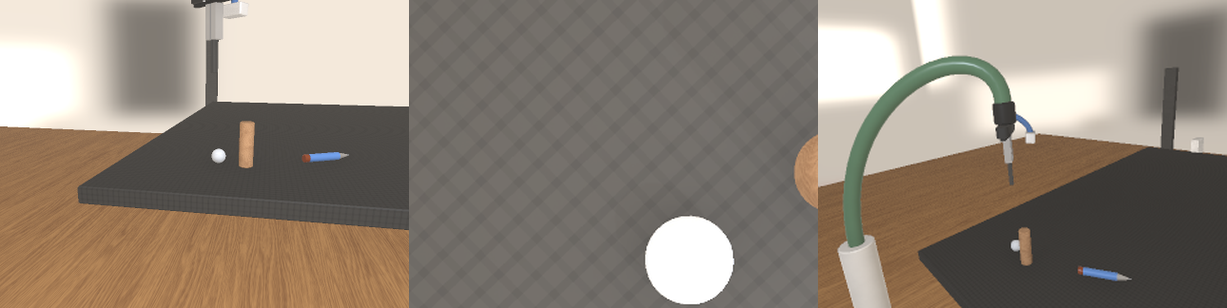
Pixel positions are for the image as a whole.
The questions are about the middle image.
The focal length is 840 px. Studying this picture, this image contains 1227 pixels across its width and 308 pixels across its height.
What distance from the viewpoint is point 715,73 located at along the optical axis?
27.9 cm

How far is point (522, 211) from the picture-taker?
281 mm

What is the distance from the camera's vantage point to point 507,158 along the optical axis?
280mm

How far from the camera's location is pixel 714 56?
27.8 cm
